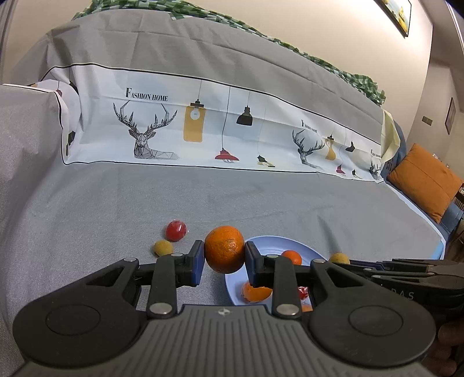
Operator: If two balls were rolled at equal speed straight from the camera, one to the red fruit near (176, 229) and one to the big orange near (224, 244), which object would be hit later, the red fruit near (176, 229) or the big orange near (224, 244)?
Robot: the red fruit
Operator: In a depth visualization where nearer surfaces are drawn brighter, which would appear darker, the red fruit near (176, 229) or the big orange near (224, 244)?
Robot: the red fruit
